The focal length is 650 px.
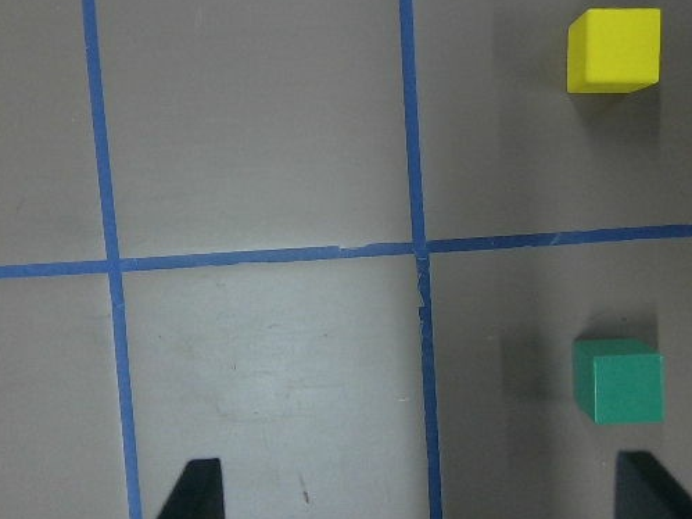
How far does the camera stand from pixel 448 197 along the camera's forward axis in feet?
1.60

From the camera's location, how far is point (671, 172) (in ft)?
1.56

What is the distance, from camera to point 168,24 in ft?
1.57

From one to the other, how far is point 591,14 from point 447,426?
1.051 ft

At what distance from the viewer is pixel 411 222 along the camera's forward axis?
1.618 ft

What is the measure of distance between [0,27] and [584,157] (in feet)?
1.47

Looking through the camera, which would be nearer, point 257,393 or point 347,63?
point 347,63

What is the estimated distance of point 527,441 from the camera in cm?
51.3

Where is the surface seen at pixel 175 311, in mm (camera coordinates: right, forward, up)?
(-133, 513, -40)

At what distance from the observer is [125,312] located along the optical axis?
1.692 ft

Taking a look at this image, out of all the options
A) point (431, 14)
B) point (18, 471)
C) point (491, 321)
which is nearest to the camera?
point (431, 14)

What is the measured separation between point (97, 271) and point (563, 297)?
14.20 inches

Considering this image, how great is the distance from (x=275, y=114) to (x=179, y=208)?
0.10 m

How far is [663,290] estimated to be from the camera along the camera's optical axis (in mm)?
490

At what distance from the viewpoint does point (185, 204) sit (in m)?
0.50

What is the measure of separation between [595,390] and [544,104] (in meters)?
0.21

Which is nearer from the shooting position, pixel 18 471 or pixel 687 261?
pixel 687 261

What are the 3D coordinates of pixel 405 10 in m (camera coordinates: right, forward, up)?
(0.044, 0.468, 0.183)

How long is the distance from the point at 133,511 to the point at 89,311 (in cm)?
16.6

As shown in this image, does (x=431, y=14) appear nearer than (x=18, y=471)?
Yes

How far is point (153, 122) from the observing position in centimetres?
49.2

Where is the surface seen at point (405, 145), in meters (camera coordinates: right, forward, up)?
(0.045, 0.484, 0.086)

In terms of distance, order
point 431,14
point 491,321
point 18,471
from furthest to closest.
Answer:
point 18,471
point 491,321
point 431,14
